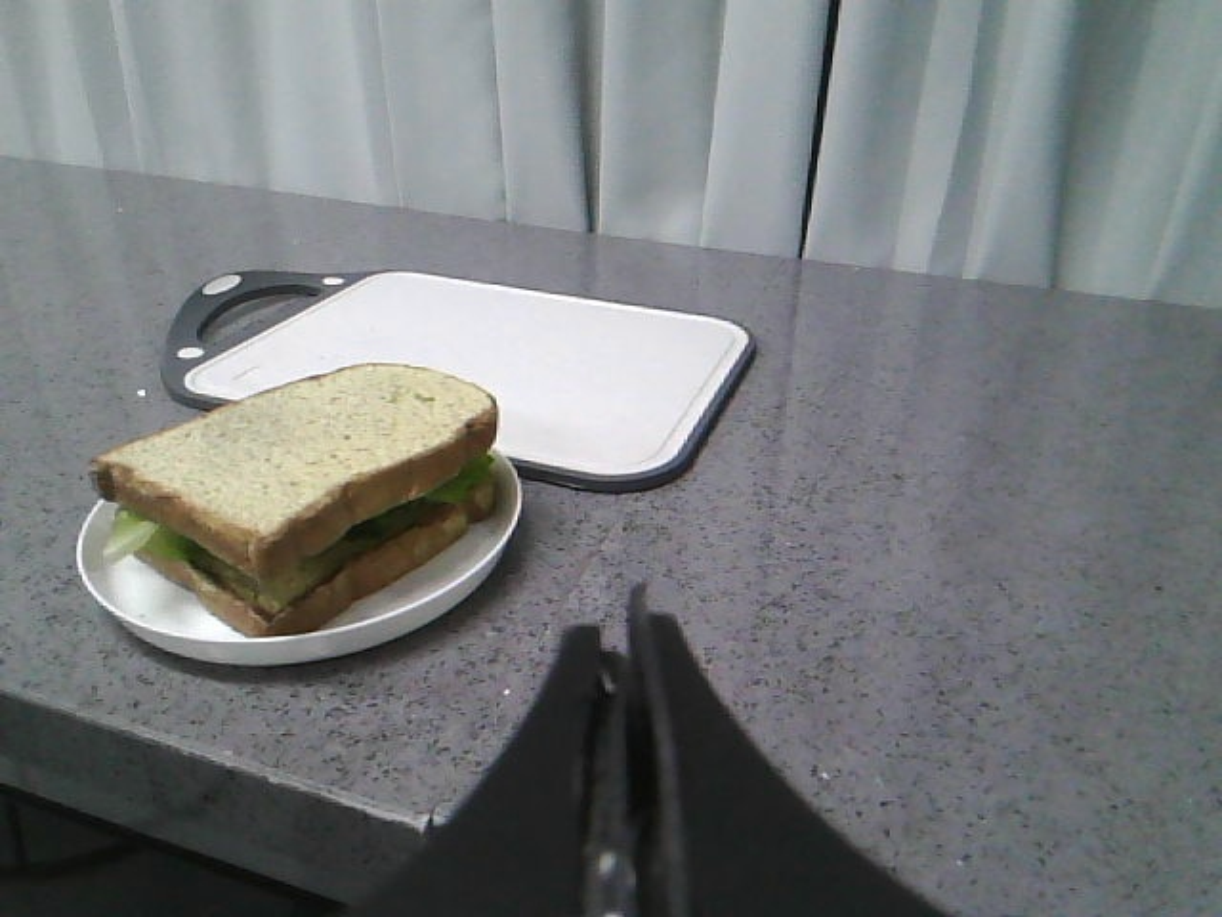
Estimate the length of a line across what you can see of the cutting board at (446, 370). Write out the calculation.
Real size: about 36.1 cm
Opposite edges: (171, 327), (717, 413)
Apparent size = sqrt((717 - 171)^2 + (413 - 327)^2) = 553 px
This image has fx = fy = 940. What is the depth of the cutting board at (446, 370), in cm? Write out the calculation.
Distance from the camera = focal length * real size / apparent size = 940 * 36.1 / 553 = 61.4 cm
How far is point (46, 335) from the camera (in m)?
0.63
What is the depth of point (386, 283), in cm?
71.9
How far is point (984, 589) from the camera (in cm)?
40.9
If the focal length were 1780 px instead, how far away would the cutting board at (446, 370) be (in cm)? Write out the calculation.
Distance from the camera = focal length * real size / apparent size = 1780 * 36.1 / 553 = 116.2 cm
